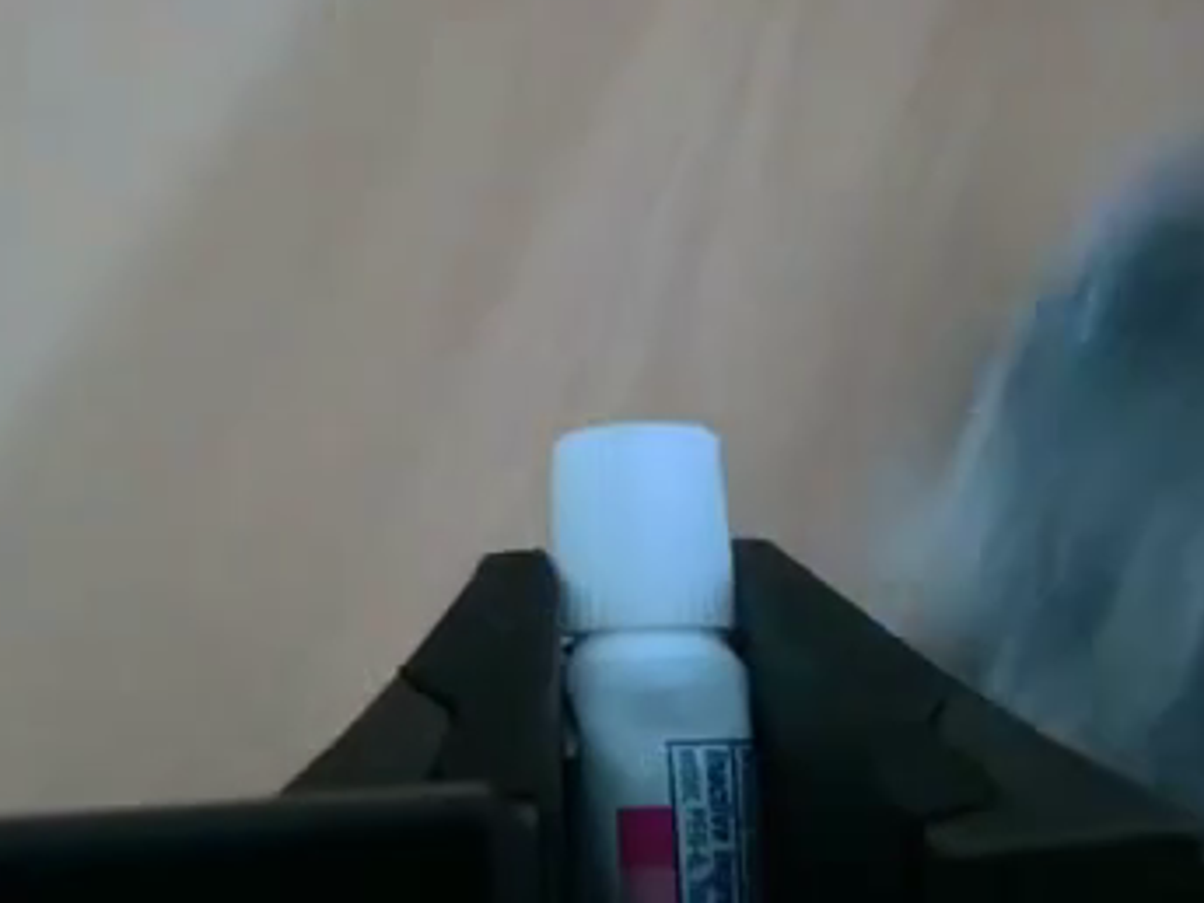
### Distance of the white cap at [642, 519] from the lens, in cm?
roughly 9cm

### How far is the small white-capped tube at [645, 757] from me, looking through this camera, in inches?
roughly 3in

